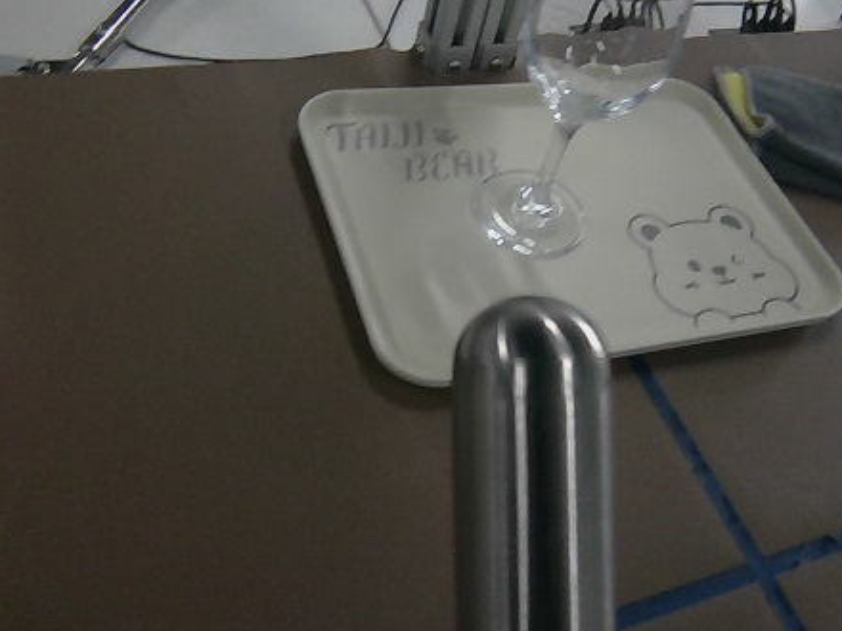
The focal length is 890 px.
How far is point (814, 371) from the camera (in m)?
0.54
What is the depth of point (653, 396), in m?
0.50
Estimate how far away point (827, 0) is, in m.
1.04
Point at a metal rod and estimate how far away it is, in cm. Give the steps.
Pixel: (532, 419)
Edge pixels: (456, 511), (611, 508)
Size in the image = sqrt((611 - 456)^2 + (511 - 508)^2) = 155 px
Actual size ≈ 1.9 cm
Distance = focal length * actual size / size in the image = 890 * 1.9 / 155 = 10.9 cm
